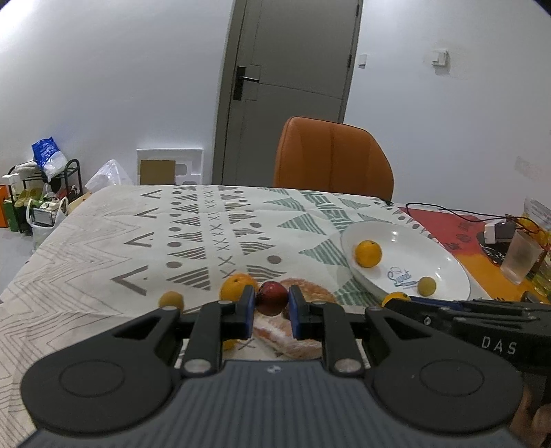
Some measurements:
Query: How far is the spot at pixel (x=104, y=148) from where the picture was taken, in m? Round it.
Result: ~1.39 m
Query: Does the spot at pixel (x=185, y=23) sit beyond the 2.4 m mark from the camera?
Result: no
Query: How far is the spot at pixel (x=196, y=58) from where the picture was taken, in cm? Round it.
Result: ~128 cm
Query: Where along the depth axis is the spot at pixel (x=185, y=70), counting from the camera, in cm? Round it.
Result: ~131 cm
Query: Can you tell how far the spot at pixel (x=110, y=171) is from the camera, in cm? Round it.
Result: ~131 cm
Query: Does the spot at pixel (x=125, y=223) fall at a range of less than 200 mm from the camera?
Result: no
